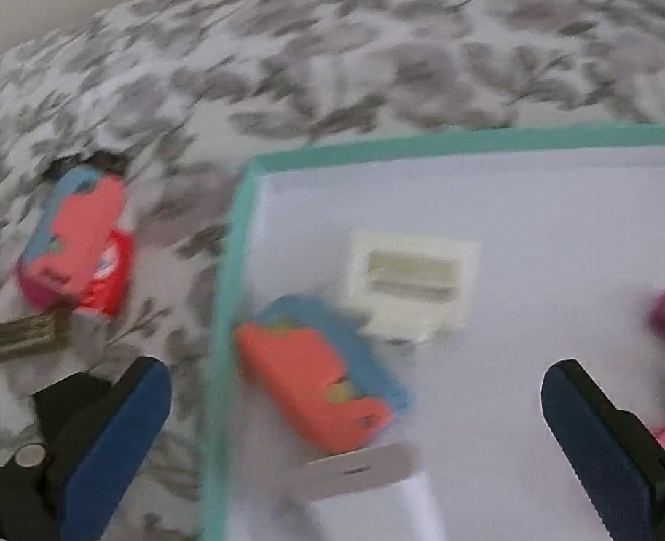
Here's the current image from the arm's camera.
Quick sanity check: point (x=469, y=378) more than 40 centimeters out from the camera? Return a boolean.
False
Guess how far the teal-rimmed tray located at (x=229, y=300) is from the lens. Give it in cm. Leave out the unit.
18.9
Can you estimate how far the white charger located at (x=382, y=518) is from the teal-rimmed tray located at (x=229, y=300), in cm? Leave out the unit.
10.8
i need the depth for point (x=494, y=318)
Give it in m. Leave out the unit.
0.186
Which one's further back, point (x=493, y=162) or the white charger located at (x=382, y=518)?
point (x=493, y=162)
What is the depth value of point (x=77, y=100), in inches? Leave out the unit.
13.1
